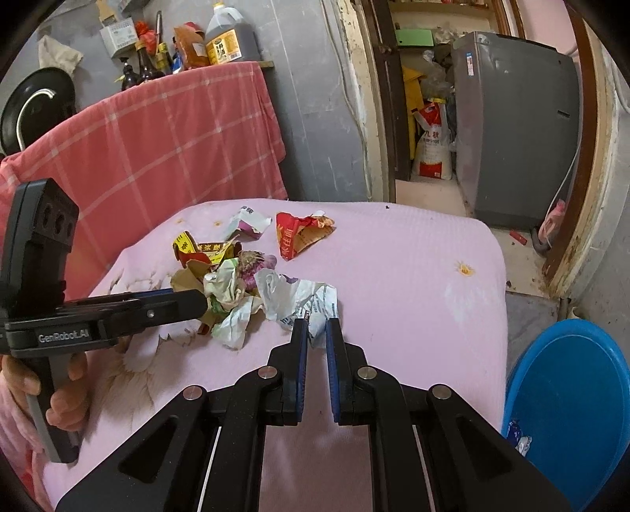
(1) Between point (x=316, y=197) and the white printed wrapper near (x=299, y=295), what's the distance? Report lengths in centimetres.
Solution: 64.9 centimetres.
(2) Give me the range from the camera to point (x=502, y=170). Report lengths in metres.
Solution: 0.684 metres.
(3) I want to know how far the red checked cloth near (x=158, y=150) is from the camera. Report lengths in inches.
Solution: 12.1 inches.
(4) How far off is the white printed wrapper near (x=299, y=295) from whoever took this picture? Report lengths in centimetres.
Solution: 13.4 centimetres.
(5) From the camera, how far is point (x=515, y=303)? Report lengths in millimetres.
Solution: 594 millimetres.
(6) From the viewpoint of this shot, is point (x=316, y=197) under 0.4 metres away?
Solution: No.
